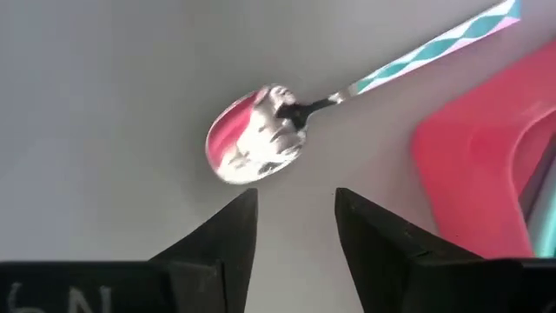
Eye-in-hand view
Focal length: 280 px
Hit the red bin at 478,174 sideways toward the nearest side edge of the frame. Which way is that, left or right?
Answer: right
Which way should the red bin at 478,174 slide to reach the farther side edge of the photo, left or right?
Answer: left
